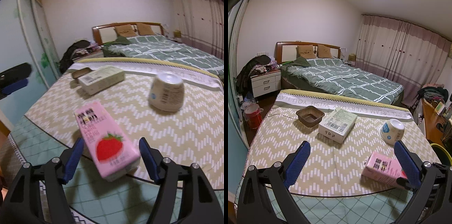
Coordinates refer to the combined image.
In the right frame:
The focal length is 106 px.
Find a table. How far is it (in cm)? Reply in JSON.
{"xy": [271, 131], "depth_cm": 22.9}
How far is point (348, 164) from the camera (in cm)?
22.4
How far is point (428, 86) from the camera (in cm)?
196.1
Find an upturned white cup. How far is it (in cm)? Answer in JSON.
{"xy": [392, 131], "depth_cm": 30.9}
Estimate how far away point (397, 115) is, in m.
0.484
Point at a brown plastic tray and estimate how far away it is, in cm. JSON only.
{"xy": [310, 116], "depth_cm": 32.6}
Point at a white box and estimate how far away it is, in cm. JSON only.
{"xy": [337, 124], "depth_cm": 28.3}
